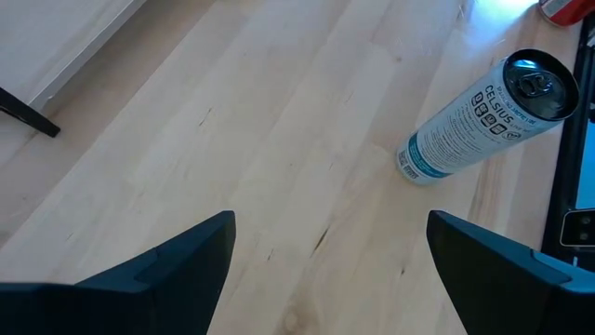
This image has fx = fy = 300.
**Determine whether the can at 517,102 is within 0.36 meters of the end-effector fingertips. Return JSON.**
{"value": true}

